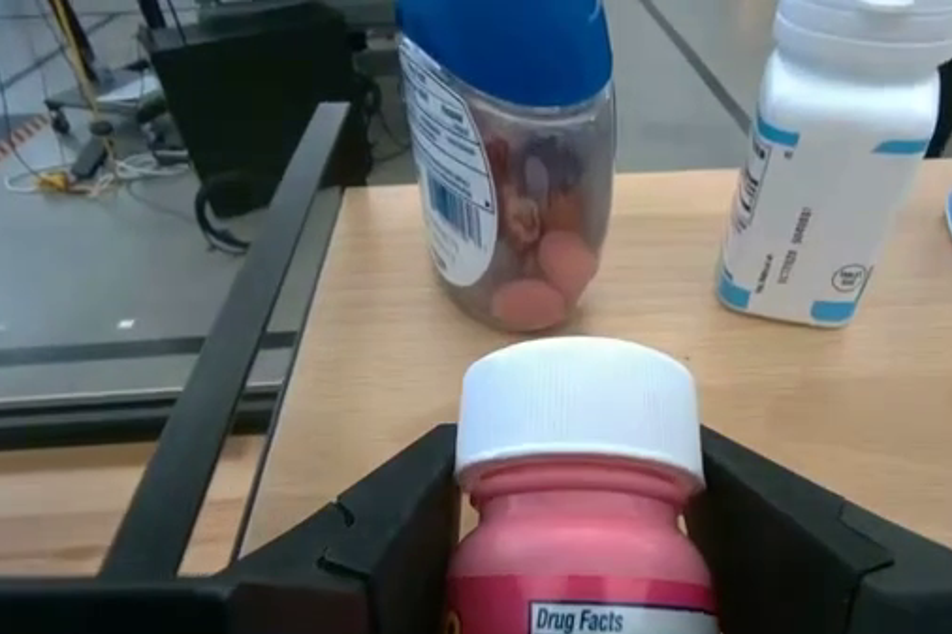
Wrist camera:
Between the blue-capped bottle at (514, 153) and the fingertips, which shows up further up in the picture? the blue-capped bottle at (514, 153)
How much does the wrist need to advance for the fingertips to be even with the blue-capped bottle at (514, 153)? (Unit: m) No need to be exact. about 0.04 m
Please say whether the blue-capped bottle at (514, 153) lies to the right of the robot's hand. no
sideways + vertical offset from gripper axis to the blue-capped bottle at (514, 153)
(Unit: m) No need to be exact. 0.01 m to the left / 0.05 m up
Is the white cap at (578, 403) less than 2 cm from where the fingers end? no
